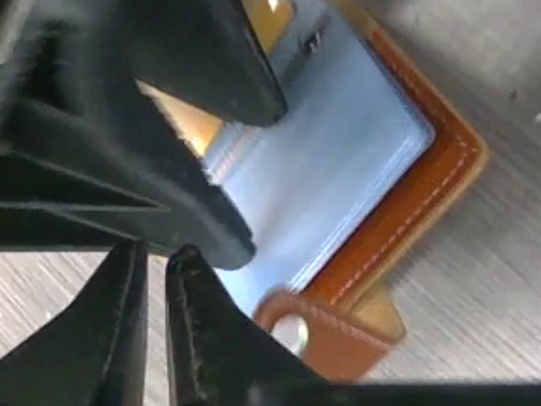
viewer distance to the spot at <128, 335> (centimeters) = 10.3
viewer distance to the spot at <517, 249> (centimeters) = 23.1
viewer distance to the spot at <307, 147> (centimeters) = 22.1
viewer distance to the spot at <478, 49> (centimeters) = 22.3
